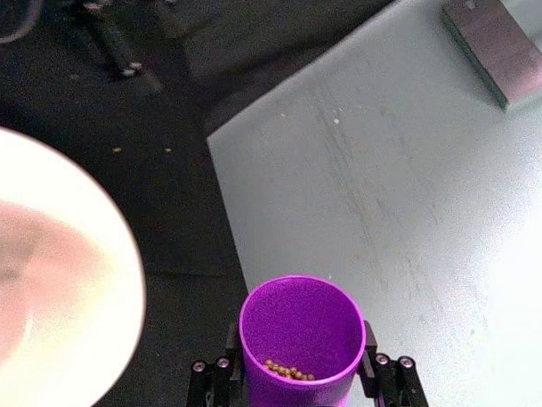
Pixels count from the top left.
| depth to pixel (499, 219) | 61 cm |
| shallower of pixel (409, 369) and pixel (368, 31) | pixel (409, 369) |
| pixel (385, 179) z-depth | 72 cm |
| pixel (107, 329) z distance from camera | 18 cm |
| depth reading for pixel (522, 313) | 57 cm |
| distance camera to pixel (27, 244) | 20 cm |
